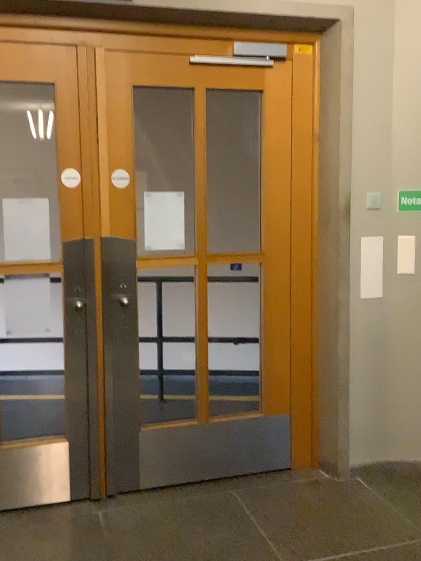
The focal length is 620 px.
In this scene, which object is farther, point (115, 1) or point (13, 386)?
point (13, 386)

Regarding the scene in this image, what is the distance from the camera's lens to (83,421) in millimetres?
3138

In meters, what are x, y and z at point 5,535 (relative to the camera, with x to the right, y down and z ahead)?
(-0.94, 1.17, 2.89)

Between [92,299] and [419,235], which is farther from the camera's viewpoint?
[419,235]

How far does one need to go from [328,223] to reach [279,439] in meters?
1.22

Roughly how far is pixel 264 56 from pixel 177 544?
2367 millimetres

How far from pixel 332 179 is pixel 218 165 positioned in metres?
1.89

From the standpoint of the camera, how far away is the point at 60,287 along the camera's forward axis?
3.02 metres

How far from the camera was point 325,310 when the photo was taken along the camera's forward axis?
3.30 m

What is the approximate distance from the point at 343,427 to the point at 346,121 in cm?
161

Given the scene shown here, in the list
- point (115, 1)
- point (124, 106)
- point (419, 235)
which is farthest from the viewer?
point (419, 235)

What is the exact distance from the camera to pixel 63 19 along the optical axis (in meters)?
2.76

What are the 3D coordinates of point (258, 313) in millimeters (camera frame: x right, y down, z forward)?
(266, 182, 3432)

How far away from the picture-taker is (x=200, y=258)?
321 cm

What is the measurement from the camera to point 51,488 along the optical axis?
315 centimetres

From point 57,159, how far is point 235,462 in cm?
185

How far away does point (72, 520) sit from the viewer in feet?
9.87

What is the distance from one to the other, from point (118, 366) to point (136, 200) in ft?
2.77

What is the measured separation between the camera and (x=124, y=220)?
3072 mm

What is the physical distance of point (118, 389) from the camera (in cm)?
318

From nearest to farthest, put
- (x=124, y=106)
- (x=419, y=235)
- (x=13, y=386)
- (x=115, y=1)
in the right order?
(x=115, y=1), (x=124, y=106), (x=419, y=235), (x=13, y=386)

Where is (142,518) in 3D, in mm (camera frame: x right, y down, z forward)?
(-326, 1130, 3015)
